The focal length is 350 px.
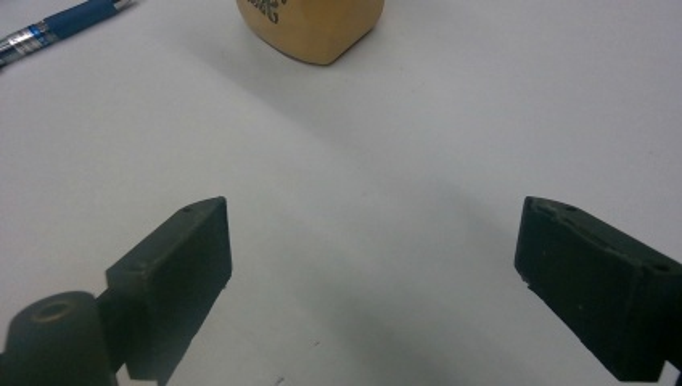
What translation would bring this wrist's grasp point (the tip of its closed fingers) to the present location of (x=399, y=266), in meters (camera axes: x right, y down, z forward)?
(0.015, 0.023, 0.029)

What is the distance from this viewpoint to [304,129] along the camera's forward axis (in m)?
0.174

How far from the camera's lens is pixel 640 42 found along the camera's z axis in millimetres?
187

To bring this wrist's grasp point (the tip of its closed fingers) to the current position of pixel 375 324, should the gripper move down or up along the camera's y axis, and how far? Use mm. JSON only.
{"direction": "down", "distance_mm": 43}

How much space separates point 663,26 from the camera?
191 millimetres

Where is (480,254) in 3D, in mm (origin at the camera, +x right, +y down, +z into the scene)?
(57, 25, 141)

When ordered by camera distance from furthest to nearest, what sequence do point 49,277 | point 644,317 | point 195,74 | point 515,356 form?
point 195,74 → point 49,277 → point 515,356 → point 644,317

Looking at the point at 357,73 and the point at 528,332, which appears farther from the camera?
the point at 357,73

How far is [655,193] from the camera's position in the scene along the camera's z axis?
0.488ft

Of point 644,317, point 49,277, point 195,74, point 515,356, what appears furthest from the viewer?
point 195,74

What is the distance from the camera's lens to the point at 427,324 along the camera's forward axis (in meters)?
0.131

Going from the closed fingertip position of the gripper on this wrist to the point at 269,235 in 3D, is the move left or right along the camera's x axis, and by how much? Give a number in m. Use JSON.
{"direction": "left", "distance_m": 0.039}

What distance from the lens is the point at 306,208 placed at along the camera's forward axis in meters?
0.154

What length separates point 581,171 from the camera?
156 mm

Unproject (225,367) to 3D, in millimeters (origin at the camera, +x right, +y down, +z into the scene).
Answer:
(-42, 64, 127)

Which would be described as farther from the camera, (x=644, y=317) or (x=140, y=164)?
(x=140, y=164)

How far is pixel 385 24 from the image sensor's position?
0.671 ft

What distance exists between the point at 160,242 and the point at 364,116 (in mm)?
124

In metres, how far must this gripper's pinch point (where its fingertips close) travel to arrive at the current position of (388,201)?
0.043

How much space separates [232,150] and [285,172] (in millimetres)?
30

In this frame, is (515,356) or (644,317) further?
(515,356)

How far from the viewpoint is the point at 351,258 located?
5.65 inches

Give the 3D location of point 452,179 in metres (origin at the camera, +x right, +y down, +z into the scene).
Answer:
(0.051, -0.006, 0.157)

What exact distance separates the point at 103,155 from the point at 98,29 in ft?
0.323

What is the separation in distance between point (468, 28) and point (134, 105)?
7.51 inches

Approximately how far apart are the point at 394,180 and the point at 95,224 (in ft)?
0.446

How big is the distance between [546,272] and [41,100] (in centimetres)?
25.0
